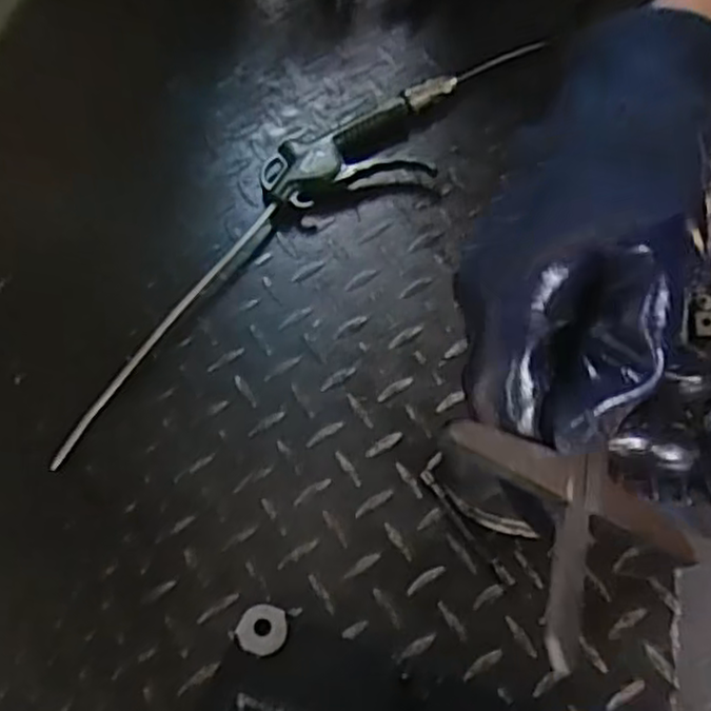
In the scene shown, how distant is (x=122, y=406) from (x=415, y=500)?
0.720 ft

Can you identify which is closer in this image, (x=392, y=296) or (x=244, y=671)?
(x=244, y=671)

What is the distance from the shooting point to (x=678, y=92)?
241 millimetres

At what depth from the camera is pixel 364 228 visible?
1.967 feet

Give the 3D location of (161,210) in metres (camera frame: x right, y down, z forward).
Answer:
(-0.160, -0.119, 0.613)

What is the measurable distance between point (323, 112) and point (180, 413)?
11.77 inches

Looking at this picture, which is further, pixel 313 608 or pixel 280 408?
pixel 280 408

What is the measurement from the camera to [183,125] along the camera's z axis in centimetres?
64.6

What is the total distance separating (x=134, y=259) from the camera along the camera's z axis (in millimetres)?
592

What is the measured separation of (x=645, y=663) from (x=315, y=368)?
289mm

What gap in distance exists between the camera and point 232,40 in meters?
0.698

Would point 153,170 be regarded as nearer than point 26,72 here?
Yes

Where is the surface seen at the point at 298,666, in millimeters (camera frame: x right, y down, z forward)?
(-35, 189, 440)

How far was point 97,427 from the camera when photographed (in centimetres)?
52.3

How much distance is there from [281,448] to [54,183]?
1.053ft

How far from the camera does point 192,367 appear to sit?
1.783 feet

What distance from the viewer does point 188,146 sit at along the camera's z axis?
0.639 meters

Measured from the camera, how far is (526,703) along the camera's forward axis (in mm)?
434

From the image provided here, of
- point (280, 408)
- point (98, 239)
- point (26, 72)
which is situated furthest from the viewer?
point (26, 72)

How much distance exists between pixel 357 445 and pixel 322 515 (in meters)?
0.056

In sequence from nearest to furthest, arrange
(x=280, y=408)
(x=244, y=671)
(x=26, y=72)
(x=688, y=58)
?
(x=688, y=58), (x=244, y=671), (x=280, y=408), (x=26, y=72)

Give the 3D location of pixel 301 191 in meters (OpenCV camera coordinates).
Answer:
(-0.044, -0.130, 0.597)

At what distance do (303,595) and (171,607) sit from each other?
86mm
